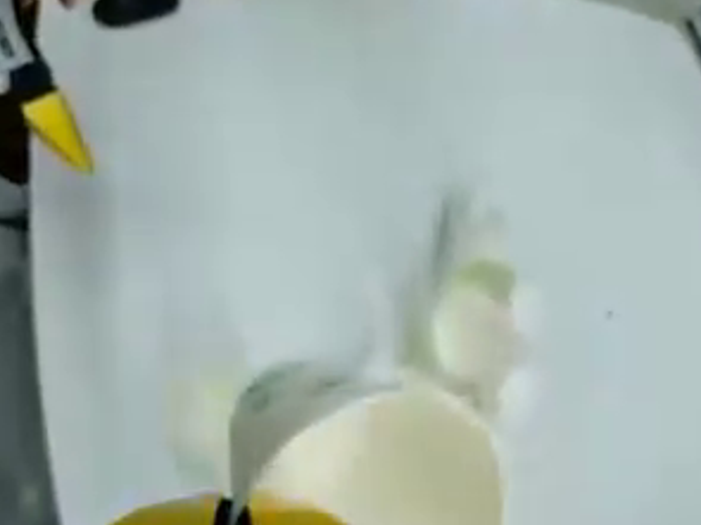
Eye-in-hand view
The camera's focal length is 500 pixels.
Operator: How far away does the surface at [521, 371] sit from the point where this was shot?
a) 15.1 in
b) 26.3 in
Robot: a) 15.1 in
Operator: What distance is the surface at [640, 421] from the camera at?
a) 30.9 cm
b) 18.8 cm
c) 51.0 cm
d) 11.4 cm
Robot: c) 51.0 cm
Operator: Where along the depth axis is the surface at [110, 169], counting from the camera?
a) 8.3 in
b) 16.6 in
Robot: b) 16.6 in
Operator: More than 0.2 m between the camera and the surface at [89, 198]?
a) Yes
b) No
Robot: a) Yes
